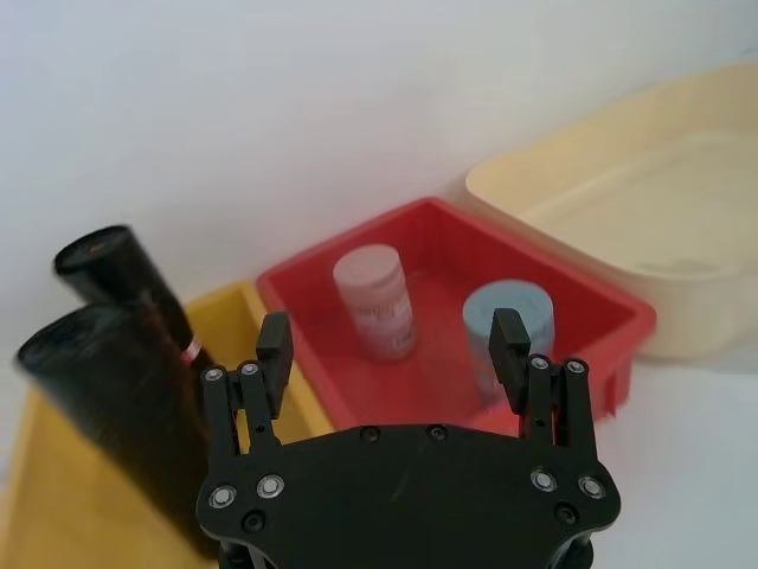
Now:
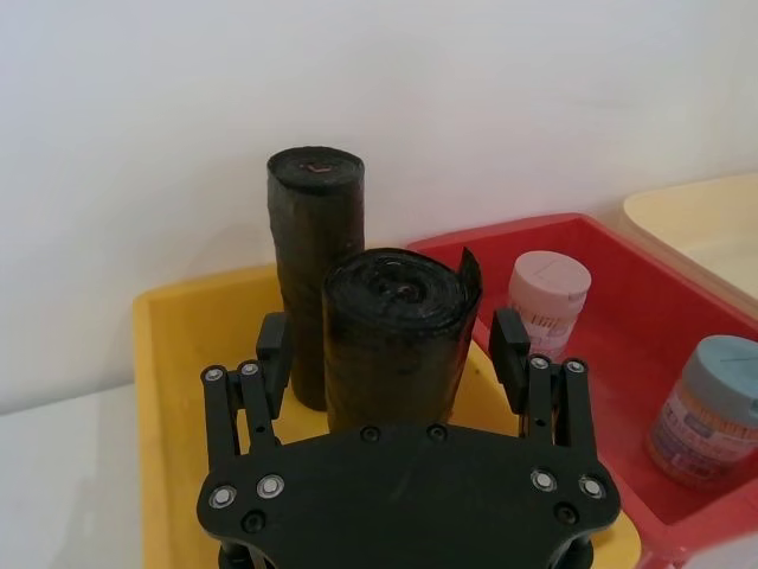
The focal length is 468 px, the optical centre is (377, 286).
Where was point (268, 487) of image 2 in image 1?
on the gripper
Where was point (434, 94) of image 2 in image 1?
[214, 148]
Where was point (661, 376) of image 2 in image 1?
hidden
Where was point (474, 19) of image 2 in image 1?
[221, 79]
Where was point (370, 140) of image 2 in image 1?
[175, 202]
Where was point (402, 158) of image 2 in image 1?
[213, 206]
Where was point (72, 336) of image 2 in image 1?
out of view
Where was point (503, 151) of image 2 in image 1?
[313, 170]
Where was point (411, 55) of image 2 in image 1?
[175, 126]
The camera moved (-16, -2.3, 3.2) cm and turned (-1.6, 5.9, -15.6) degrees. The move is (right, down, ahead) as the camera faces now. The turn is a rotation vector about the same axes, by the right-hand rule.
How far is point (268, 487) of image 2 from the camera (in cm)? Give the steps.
Match in image 1: it moves with the camera, so can't triangulate
Depth ≈ 11.1 cm
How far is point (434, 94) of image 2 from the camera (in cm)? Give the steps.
Match in image 1: (214, 148)
Lens distortion: small
Corrected for the turn = (214, 148) rotated by (1.6, -5.9, 15.6) degrees = (204, 81)
Parallax in x = 204 - 434 = -230 px
Pixels from centre = 204 - 377 = -173 px
Depth = (focal length · move right - pixels from centre · move ahead) / parallax = (468 · (-16) - (-173) · 3.2) / (-230) = (-7488 - (-553.6)) / (-230) = -6934.4 / (-230) = 30.1 cm
